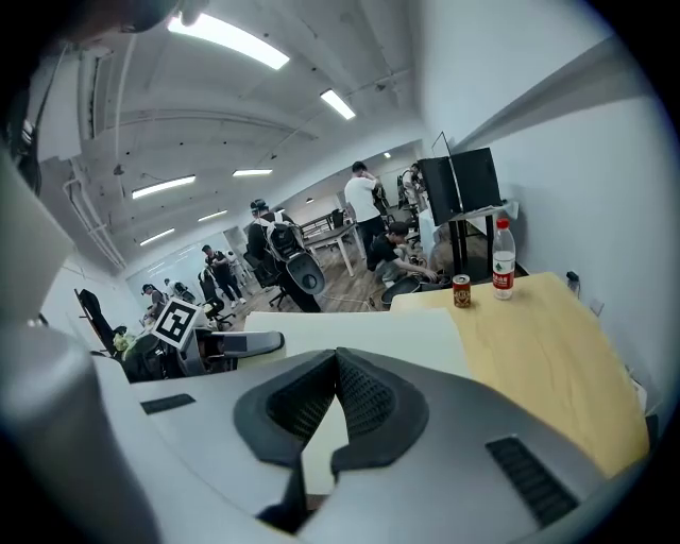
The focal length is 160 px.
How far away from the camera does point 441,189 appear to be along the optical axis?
964 millimetres

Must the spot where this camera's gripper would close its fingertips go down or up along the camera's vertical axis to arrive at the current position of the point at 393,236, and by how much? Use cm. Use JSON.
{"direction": "up", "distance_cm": 38.4}

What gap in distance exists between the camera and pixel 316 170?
14.795 ft

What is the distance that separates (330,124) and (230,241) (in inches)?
209.98

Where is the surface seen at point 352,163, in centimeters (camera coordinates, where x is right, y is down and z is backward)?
(43.4, -297.9, -405.7)

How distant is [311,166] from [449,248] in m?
4.464

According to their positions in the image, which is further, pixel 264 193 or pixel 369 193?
pixel 264 193

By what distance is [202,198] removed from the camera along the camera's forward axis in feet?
14.850

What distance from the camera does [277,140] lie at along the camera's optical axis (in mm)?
3519

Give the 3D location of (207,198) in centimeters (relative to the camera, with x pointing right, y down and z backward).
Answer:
(-488.2, -265.2, -481.1)

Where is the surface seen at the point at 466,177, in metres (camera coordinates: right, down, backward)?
(1.031, -0.716, -0.964)

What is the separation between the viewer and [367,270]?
262.5cm

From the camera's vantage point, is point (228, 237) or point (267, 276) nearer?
point (267, 276)

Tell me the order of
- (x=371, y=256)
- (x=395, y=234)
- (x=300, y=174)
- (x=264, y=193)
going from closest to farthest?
1. (x=395, y=234)
2. (x=371, y=256)
3. (x=300, y=174)
4. (x=264, y=193)

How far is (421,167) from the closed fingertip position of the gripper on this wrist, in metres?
1.173

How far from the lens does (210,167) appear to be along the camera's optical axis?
3.169 metres

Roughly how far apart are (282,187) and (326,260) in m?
3.279

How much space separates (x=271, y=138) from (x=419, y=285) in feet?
15.360

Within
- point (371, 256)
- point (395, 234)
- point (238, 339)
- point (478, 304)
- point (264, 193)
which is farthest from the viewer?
point (264, 193)

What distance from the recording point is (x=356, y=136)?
3.638 m

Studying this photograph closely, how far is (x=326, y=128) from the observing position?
3599 millimetres

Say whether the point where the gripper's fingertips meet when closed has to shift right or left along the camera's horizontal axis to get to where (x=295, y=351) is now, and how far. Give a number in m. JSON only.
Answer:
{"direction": "left", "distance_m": 0.044}

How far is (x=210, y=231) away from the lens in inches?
203.55

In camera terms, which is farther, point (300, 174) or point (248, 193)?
point (248, 193)

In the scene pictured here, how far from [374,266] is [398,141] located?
3.644 meters

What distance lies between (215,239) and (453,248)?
23.293 ft

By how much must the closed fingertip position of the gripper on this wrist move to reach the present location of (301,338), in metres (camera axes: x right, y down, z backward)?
(-0.039, 0.038, -0.088)
